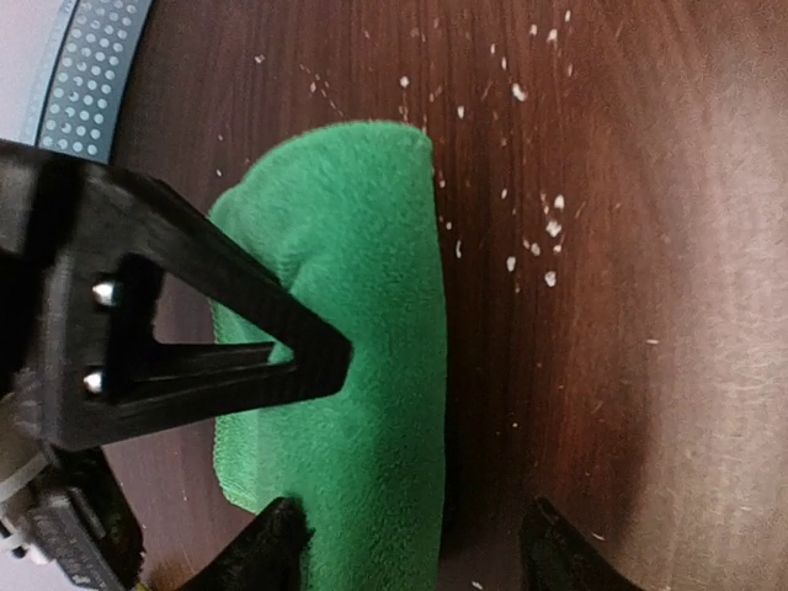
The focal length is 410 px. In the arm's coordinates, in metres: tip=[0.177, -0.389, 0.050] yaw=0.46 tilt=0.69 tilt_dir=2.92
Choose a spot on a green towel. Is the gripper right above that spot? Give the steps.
Green towel: pixel (335, 209)
Spot straight below the gripper: (447, 493)
Error right in the image ≈ -0.018 m
Error up in the image ≈ 0.077 m
Image right, in the arm's axes = (cos(yaw), sin(yaw)) = (cos(0.46), sin(0.46)) = (0.896, 0.444)
Image up, in the arm's axes = (-sin(yaw), cos(yaw)) = (-0.444, 0.896)
Move = error right × image right + error up × image up = -0.018 × (0.896, 0.444) + 0.077 × (-0.444, 0.896) = (-0.050, 0.061) m
Goal = tip + move = (0.177, -0.389) + (-0.050, 0.061) = (0.127, -0.328) m
Length of the move = √((-0.050)² + 0.061²) = 0.079 m
Lined up (within 0.02 m)? 0.079 ≥ 0.02, so no
